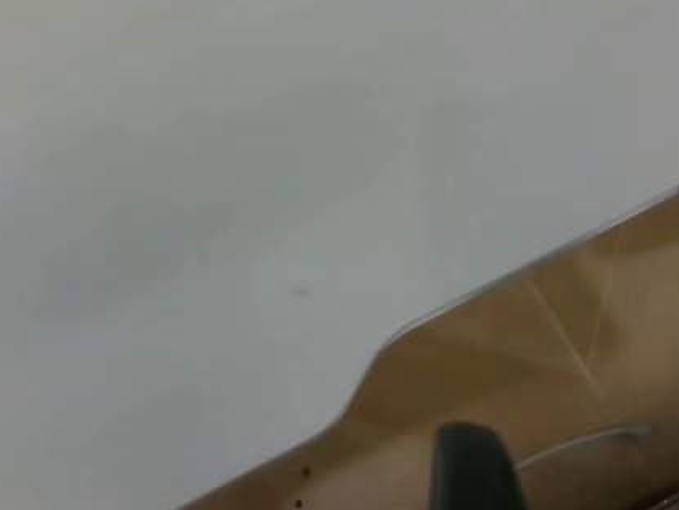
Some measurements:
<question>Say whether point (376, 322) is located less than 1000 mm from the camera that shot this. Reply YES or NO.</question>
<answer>YES.</answer>
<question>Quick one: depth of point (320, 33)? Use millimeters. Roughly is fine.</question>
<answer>478 mm.</answer>
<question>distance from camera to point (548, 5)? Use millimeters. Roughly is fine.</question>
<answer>486 mm.</answer>
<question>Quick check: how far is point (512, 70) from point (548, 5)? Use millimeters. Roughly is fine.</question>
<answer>38 mm.</answer>
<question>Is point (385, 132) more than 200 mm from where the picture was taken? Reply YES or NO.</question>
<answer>YES.</answer>
